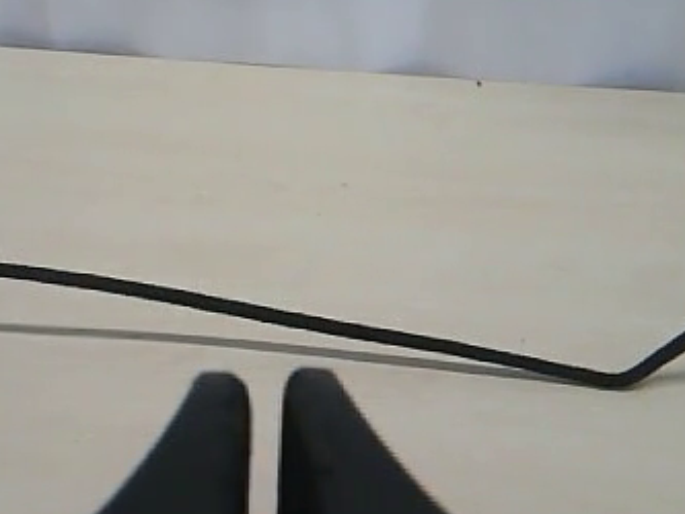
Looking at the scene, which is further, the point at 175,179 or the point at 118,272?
the point at 175,179

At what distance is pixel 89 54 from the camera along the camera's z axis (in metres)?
0.705

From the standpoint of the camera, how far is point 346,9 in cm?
68.8

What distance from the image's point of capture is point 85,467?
37.7 cm

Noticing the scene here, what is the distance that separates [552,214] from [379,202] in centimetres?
9.5

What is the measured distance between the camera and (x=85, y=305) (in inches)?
18.07

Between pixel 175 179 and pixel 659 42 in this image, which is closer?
pixel 175 179

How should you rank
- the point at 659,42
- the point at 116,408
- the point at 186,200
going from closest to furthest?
the point at 116,408, the point at 186,200, the point at 659,42

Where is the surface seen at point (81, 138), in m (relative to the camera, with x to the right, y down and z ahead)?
(-0.157, -0.071, 0.595)

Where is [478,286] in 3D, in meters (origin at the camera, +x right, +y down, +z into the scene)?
(0.066, 0.014, 0.507)

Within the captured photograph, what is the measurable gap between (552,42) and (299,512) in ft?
2.120

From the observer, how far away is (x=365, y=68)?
2.345ft

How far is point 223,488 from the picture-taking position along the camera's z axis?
0.087 m

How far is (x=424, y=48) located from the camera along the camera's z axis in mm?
706

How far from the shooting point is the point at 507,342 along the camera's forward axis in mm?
472

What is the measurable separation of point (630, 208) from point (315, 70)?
24.2 cm

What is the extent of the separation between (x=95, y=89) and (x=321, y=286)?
0.256 m

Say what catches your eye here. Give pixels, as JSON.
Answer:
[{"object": "cord", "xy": [200, 299]}]
